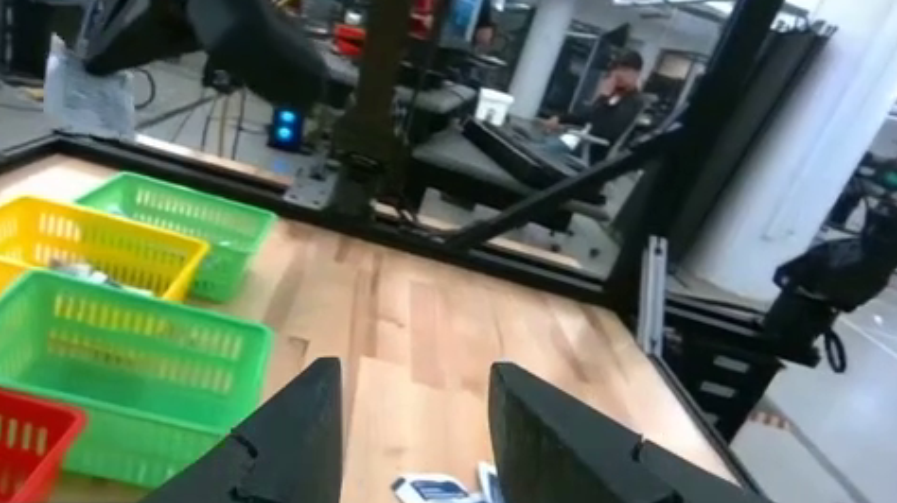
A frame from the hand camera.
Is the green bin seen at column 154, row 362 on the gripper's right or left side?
For alignment with the green bin seen at column 154, row 362, the direction of travel is left.

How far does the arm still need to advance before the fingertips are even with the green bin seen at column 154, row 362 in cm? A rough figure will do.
Ignoring sideways offset, the green bin seen at column 154, row 362 is ahead of the fingertips along the tool axis by 27 centimetres.

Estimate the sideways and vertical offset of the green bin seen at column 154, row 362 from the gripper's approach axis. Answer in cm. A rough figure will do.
The in-plane displacement from the gripper axis to the green bin seen at column 154, row 362 amounts to 15 centimetres left and 13 centimetres down.

